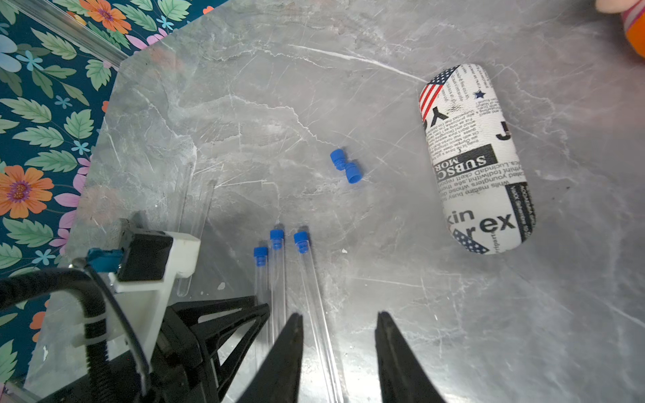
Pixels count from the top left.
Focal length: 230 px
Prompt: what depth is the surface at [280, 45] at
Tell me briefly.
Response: The distance from the camera to the surface at [280, 45] is 365 millimeters.

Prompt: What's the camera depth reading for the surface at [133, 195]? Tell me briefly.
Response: The distance from the camera to the surface at [133, 195] is 432 millimeters.

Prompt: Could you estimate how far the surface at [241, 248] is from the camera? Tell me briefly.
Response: The range from the camera to the surface at [241, 248] is 297 millimeters.

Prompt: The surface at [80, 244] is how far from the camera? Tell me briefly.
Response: The distance between the lens and the surface at [80, 244] is 469 millimeters.

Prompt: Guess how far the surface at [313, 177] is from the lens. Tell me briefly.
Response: The range from the camera to the surface at [313, 177] is 278 millimeters.

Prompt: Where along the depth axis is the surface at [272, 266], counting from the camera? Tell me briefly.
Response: The surface at [272, 266] has a depth from the camera of 272 millimeters.

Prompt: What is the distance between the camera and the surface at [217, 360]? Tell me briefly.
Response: From where the picture was taken, the surface at [217, 360] is about 189 millimeters away.

